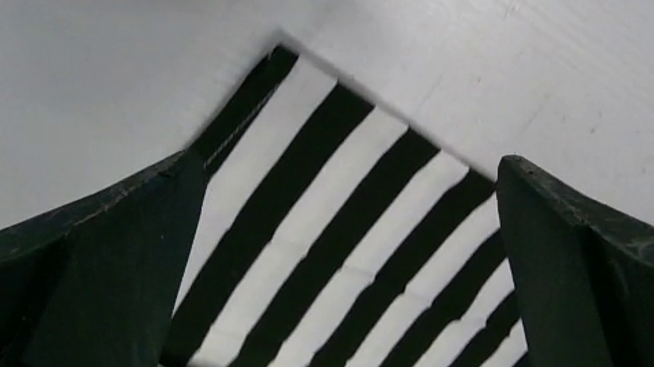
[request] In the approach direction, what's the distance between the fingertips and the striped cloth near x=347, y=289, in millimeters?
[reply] 17 mm
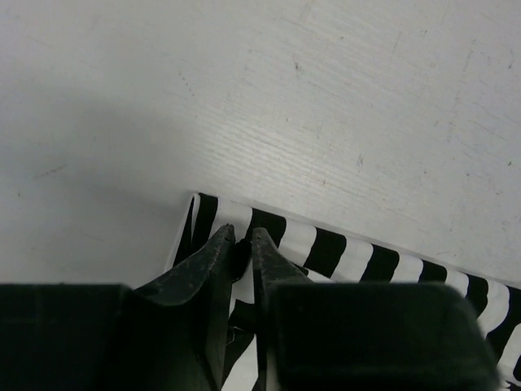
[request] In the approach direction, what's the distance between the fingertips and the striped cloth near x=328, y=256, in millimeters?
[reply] 11 mm
